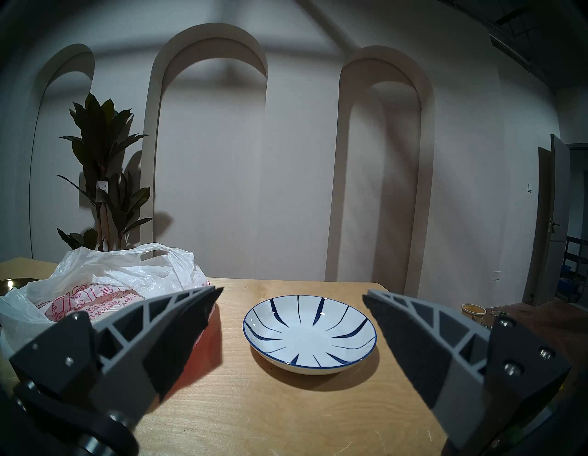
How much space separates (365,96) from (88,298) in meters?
2.064

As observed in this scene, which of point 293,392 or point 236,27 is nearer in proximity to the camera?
point 293,392

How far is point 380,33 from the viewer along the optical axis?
1463mm

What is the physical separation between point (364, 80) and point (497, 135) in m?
1.334

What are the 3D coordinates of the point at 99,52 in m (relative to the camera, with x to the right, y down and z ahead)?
(-1.398, -1.273, 1.202)

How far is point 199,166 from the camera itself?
162.1 cm

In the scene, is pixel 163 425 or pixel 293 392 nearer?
pixel 163 425

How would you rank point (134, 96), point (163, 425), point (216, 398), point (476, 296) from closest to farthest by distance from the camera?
point (163, 425) < point (216, 398) < point (134, 96) < point (476, 296)

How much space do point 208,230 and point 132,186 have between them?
60.0cm

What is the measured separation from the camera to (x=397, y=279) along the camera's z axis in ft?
6.535

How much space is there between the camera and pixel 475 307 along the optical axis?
5.892 ft

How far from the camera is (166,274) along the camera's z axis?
1.572ft

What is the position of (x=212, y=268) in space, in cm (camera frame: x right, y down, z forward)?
(-61.9, 32.7, 173.7)

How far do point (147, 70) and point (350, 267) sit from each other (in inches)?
84.16

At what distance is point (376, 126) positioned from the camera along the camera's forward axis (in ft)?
5.804

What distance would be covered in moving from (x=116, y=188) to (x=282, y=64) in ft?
4.513

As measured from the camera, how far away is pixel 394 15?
144.3cm

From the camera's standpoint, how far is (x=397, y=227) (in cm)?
191.8

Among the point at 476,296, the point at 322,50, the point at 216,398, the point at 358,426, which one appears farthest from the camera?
the point at 476,296

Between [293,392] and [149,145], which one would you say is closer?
[293,392]

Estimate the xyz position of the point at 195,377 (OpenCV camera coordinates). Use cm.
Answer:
(-12.1, 19.1, 25.8)

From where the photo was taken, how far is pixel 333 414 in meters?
0.218

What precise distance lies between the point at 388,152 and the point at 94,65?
2420mm
